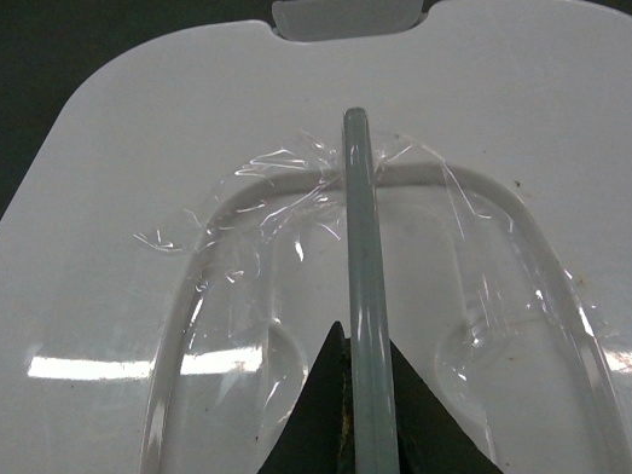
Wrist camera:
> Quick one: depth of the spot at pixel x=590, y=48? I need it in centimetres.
17.5
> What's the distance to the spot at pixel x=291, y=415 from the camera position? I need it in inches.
2.8
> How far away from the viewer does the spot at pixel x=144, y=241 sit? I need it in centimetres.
14.4
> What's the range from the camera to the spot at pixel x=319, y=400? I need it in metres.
0.072
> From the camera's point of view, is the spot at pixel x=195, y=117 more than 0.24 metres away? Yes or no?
no
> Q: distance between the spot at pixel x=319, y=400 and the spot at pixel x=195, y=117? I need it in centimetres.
13.2
